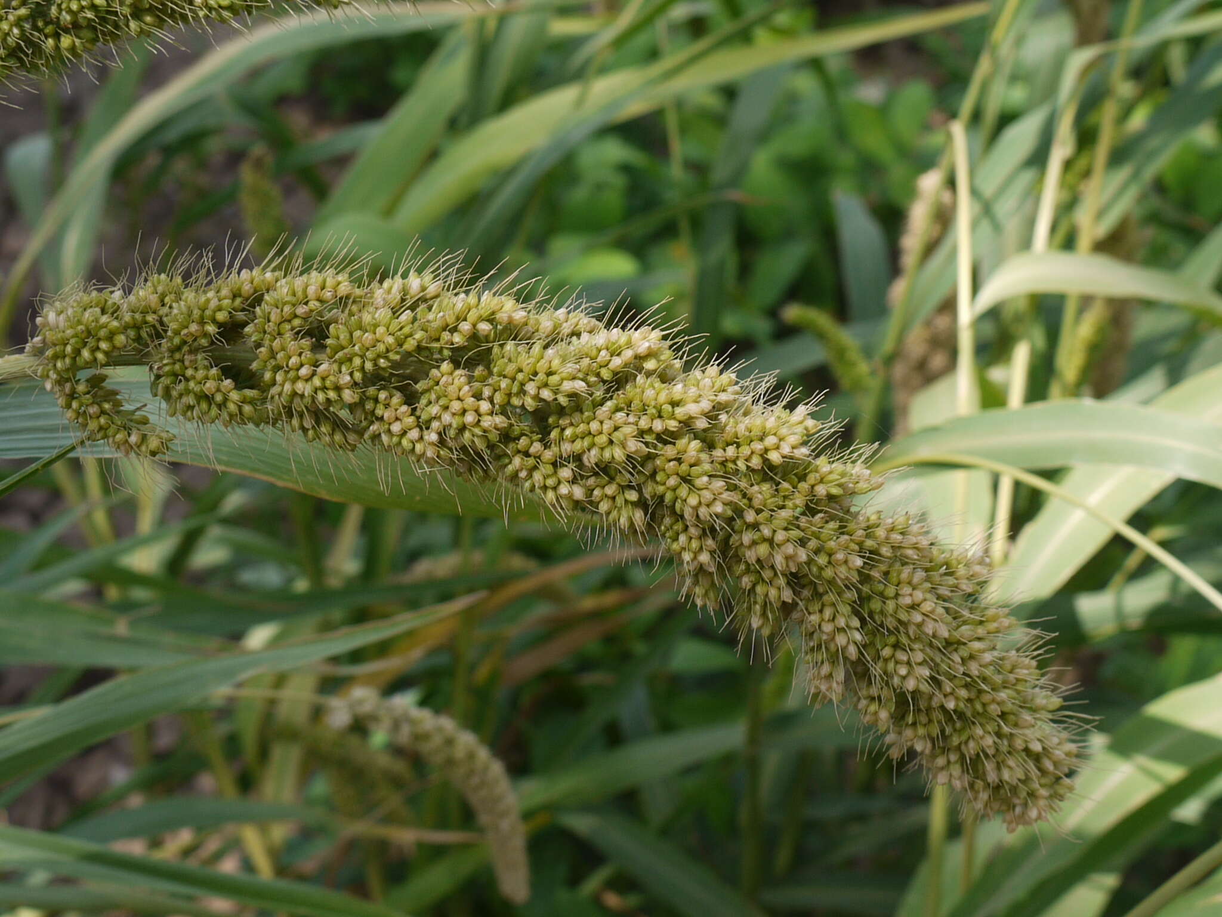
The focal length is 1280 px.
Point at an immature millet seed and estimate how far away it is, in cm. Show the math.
Position in the image: (600, 465)
Edge pixels: (65, 296), (1055, 692)
Size in the image = √((1055 − 65)² + (692 − 296)²) = 1066 px
Real size ≈ 15.5 cm
Depth = focal length × real size / size in the image = 1280 × 15.5 / 1066 = 18.6 cm
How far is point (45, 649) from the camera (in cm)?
25.4
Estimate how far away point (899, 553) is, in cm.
18.9
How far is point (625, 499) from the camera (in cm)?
18.5
